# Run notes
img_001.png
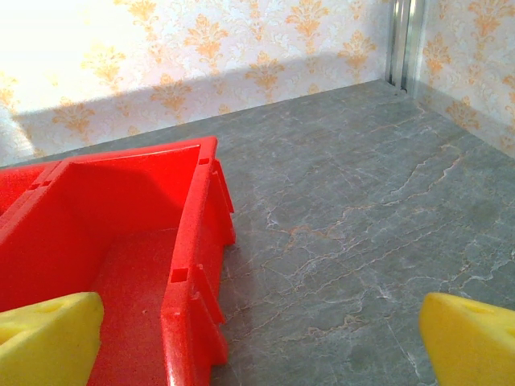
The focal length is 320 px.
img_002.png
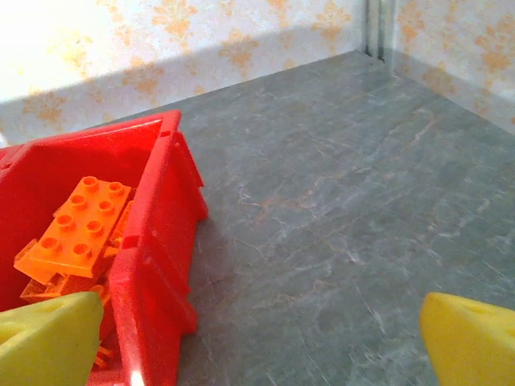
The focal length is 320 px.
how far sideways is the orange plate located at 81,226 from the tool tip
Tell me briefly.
About 0.103 meters to the left, I think.
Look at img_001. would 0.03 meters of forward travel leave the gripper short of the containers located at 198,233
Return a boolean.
true
